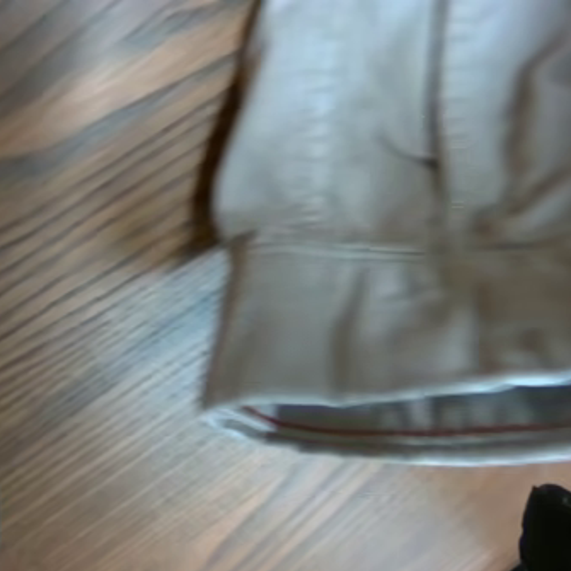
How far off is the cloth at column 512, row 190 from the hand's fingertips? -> 13.8 centimeters.
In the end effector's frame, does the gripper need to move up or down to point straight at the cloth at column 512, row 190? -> Up.
